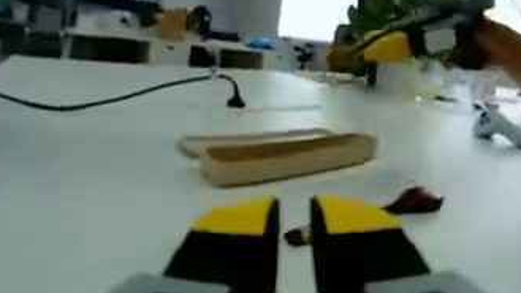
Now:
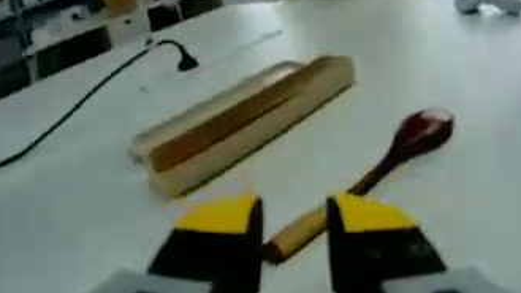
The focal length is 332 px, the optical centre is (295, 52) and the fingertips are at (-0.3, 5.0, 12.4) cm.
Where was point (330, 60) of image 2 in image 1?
[357, 137]
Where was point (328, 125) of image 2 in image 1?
[346, 180]
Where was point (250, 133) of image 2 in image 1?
[288, 164]
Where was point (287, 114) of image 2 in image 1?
[315, 162]
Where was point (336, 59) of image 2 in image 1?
[363, 137]
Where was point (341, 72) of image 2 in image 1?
[364, 146]
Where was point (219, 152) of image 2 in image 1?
[261, 167]
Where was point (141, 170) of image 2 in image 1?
[190, 159]
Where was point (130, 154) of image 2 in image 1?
[179, 146]
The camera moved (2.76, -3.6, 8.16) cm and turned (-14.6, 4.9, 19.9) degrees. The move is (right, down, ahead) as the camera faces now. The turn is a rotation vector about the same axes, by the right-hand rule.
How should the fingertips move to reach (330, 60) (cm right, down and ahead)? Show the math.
Same point in image 1: (357, 137)
Lens distortion: too large to triangulate
Depth ≈ 37.7 cm
Right of the camera = (x - centre x) · depth / focal length = (330 - 295) · 37.7 / 332 = 4.0 cm
Down from the camera = (y - centre y) · depth / focal length = (60 - 52) · 37.7 / 332 = 0.9 cm
Offset = (right, down, depth) - fingertips = (4.0, 0.9, 37.7) - (-0.3, 5.0, 12.4) = (4.3, -4.1, 25.3) cm
Would closing now pinch that exact spot? no
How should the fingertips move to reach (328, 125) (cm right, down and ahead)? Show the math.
Same point in image 1: (346, 180)
Lens distortion: too large to triangulate
Depth ≈ 28.7 cm
Right of the camera ≈ 2.9 cm
Down from the camera ≈ 6.5 cm
Offset = (right, down, depth) - fingertips = (2.9, 6.5, 28.7) - (-0.3, 5.0, 12.4) = (3.2, 1.5, 16.3) cm
Would closing now pinch that exact spot? no
